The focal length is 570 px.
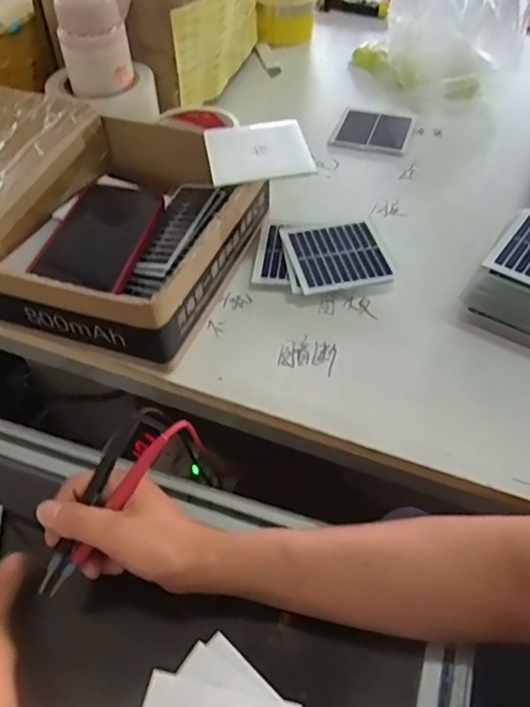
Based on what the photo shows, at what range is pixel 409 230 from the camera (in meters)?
0.584

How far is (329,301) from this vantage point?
507 mm

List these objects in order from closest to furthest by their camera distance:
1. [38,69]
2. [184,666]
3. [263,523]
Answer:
[184,666] → [263,523] → [38,69]

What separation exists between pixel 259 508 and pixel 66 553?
5.65 inches

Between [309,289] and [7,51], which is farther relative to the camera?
[7,51]

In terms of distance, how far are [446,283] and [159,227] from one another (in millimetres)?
282

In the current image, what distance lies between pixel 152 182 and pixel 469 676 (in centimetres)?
51.4

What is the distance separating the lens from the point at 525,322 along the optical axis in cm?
45.7

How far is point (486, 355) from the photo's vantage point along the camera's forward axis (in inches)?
18.50

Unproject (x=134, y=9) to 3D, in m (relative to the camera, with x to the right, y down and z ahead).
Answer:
(-0.137, -0.360, 0.608)

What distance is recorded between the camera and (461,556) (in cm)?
34.6

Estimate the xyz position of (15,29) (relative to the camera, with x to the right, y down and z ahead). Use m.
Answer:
(-0.280, -0.362, 0.646)

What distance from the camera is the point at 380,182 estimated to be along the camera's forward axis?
0.614 meters

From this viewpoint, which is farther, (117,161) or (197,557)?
(117,161)

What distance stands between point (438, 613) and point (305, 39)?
82.4 cm

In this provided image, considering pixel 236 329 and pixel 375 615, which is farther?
pixel 236 329

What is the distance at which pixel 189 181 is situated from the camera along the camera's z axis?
0.579 metres

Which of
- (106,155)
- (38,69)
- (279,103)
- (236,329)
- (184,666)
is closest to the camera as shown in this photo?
(184,666)

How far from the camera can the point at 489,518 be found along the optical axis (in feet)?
1.174

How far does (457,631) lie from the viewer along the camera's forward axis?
0.345 meters

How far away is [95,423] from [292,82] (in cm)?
53.9

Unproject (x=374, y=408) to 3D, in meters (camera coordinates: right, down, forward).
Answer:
(0.081, 0.041, 0.427)

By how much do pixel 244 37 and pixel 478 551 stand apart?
71.3 centimetres
